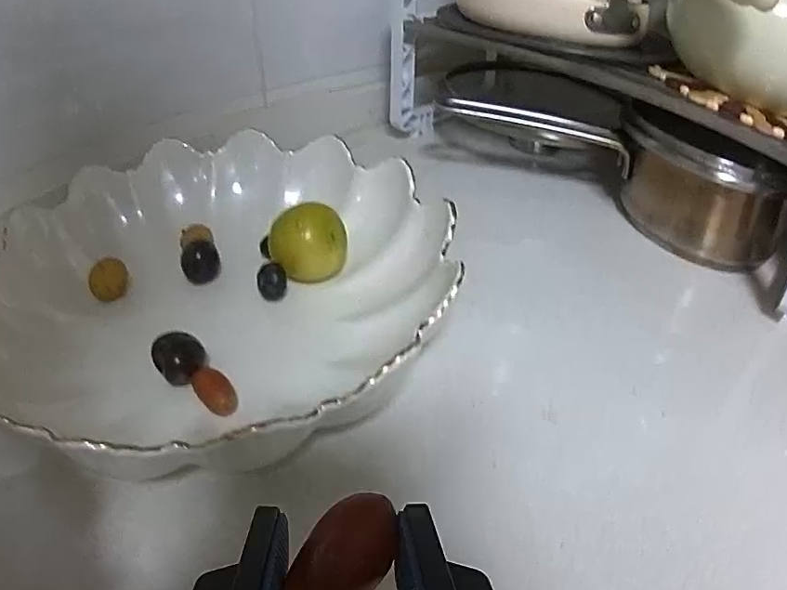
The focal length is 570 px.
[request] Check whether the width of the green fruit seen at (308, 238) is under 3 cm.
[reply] No
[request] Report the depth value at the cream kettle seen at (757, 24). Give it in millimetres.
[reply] Roughly 249 mm
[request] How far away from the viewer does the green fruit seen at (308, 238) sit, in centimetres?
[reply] Roughly 33.0 cm
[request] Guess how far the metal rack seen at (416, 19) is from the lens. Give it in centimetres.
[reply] Roughly 44.5 cm
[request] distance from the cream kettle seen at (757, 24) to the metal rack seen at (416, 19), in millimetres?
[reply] Roughly 297 mm
